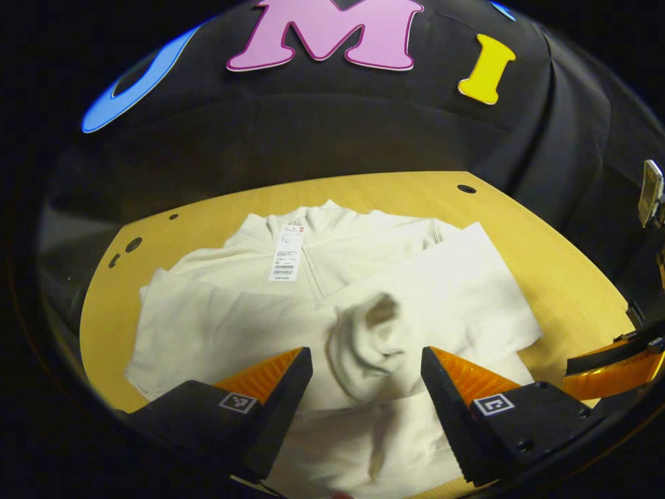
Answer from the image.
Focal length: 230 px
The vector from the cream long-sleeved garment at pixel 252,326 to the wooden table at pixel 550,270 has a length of 47.3 centimetres.
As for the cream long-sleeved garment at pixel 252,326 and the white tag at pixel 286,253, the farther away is the white tag.
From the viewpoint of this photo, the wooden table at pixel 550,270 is 25.1 centimetres away.
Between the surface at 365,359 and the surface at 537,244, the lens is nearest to the surface at 365,359.
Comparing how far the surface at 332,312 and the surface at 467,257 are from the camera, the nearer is the surface at 332,312.
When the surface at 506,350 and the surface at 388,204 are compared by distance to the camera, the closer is the surface at 506,350.
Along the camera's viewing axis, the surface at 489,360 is 15.2 centimetres out.
